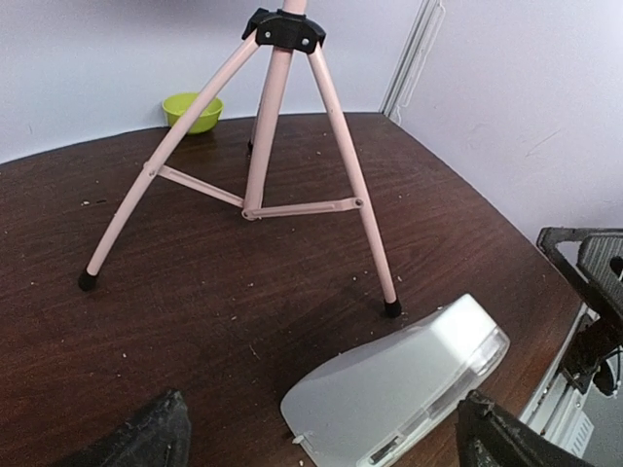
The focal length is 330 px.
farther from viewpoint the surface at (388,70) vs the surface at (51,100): surface at (388,70)
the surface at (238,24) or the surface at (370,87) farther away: surface at (370,87)
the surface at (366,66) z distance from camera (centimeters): 74.7
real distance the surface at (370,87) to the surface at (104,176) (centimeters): 68.0
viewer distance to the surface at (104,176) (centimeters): 41.7
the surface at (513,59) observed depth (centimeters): 57.5
